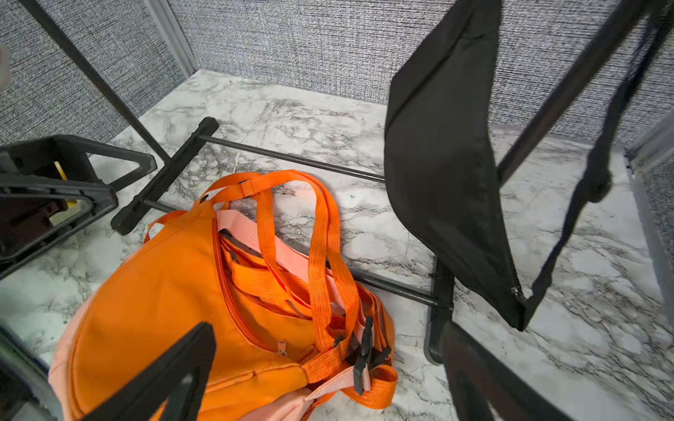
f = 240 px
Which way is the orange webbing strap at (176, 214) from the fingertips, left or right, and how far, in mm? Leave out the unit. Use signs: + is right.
-275

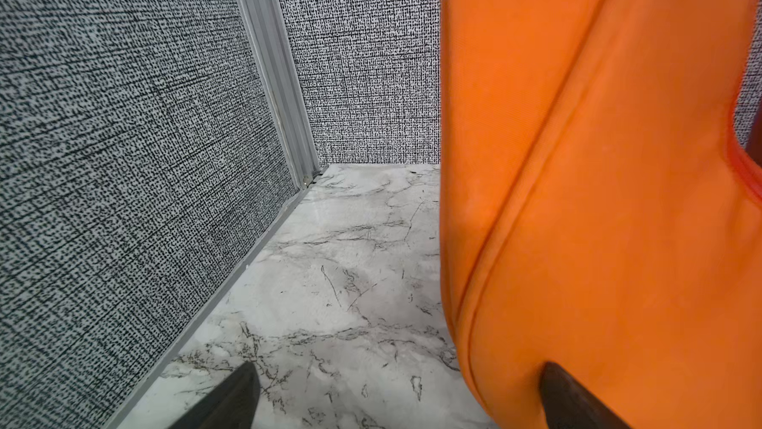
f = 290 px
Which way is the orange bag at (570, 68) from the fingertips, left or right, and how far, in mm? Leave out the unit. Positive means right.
+44

